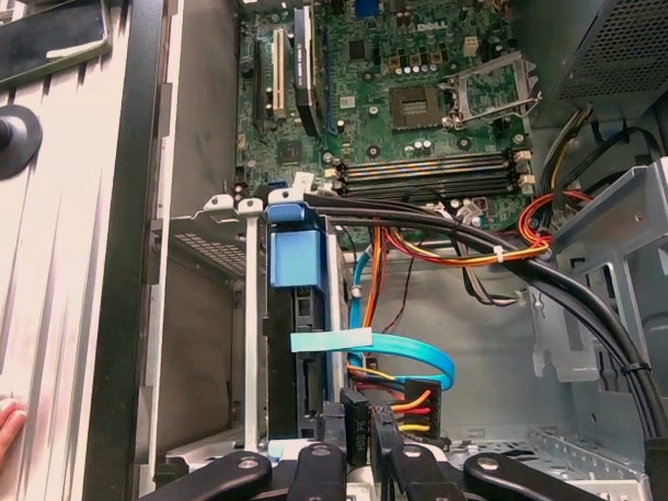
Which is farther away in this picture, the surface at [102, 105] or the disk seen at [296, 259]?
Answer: The surface at [102, 105] is further away.
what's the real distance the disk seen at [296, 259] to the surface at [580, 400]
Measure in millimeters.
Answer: Best guess: 225 millimeters.
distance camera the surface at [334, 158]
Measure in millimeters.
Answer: That's 369 millimeters.
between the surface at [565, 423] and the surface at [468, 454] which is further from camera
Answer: My answer is the surface at [565, 423].
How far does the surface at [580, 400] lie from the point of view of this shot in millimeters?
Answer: About 290 millimeters.
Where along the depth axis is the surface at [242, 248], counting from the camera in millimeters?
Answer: 274 millimeters, roughly.
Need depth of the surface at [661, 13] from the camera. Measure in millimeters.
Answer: I'd say 249 millimeters.
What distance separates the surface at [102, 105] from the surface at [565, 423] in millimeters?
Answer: approx 503 millimeters
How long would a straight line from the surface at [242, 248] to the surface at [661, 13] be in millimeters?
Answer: Somewhere around 283 millimeters.
